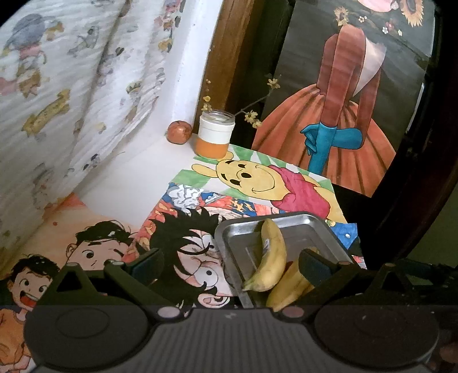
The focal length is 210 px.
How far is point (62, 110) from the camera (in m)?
0.17
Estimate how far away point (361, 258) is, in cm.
32.4
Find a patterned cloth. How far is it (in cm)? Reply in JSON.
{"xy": [71, 85], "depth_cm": 16.4}
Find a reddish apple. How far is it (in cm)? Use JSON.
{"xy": [179, 131], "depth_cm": 50.2}
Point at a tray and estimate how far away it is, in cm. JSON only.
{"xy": [315, 226], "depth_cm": 35.9}
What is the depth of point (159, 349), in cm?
4.2
